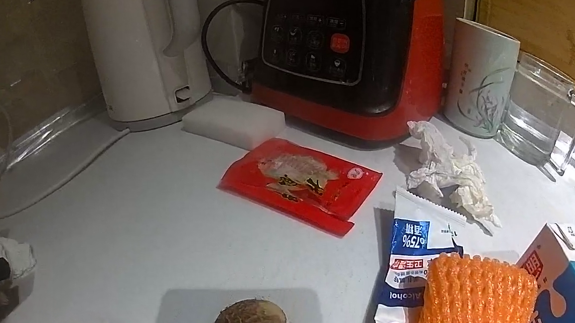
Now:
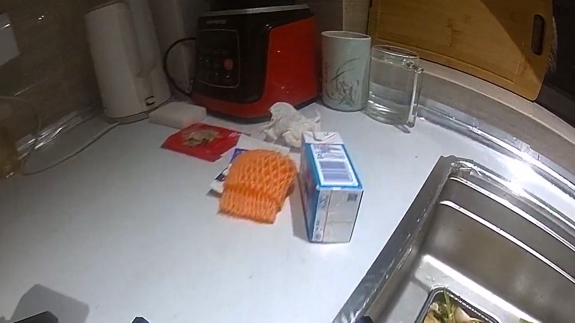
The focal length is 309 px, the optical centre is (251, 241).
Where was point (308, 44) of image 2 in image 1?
[438, 31]
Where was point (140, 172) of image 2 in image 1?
[190, 250]
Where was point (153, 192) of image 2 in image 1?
hidden
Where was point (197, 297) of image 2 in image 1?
out of view
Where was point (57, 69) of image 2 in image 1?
[36, 50]
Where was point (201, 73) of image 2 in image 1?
[277, 54]
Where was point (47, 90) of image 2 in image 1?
[20, 81]
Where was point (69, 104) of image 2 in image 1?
[55, 100]
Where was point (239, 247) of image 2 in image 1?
out of view
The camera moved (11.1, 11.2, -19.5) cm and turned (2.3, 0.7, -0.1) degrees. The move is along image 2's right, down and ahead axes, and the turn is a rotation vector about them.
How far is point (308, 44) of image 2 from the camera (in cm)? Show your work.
In image 1: (438, 31)
Lens distortion: too large to triangulate
Estimated depth ~ 44.0 cm
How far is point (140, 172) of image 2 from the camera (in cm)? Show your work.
In image 1: (190, 250)
Lens distortion: too large to triangulate
Estimated depth ~ 40.8 cm
